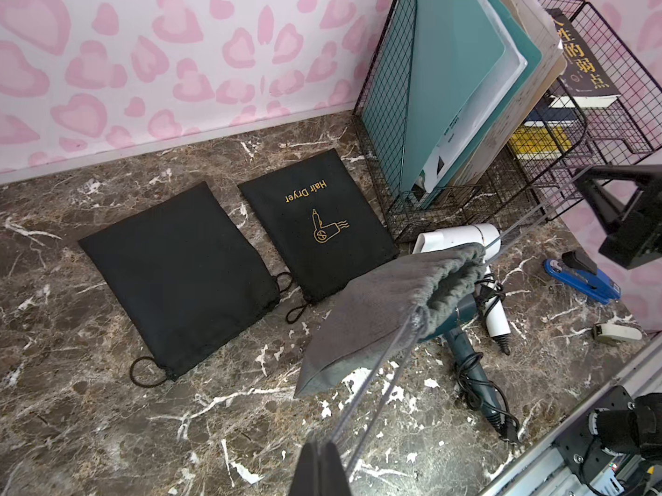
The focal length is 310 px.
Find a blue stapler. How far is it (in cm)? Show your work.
Position in the image: (576, 269)
Edge pixels: (560, 259), (620, 293)
Span in the image = √((620 − 560)² + (293 − 259)²) = 69 px
Real span ≈ 14.4 cm
Depth = focal length × real span / span in the image = 310 × 14.4 / 69 = 64.7 cm
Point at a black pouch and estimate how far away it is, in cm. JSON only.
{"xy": [330, 236], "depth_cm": 57.3}
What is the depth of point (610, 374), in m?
0.606
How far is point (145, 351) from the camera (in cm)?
44.2
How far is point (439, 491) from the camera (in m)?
0.461
